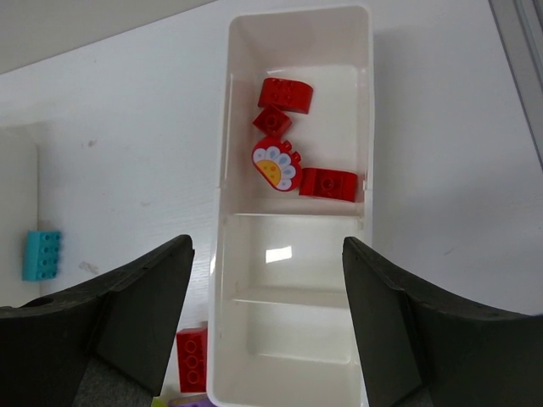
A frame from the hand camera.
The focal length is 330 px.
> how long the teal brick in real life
6.3cm
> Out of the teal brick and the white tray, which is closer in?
The white tray
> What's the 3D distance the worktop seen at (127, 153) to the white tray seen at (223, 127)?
19.1cm
